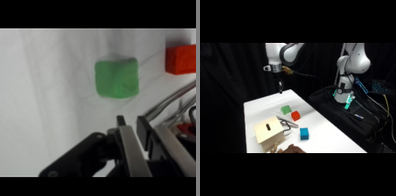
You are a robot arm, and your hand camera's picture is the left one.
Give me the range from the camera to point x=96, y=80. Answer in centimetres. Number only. 33.5
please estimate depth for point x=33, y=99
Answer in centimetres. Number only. 36.6
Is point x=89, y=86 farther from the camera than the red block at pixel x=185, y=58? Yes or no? yes
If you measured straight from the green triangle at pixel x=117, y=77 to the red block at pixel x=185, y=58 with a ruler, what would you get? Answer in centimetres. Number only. 13.9
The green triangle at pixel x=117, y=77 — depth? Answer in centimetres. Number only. 29.5
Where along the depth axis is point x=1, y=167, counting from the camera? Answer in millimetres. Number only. 424
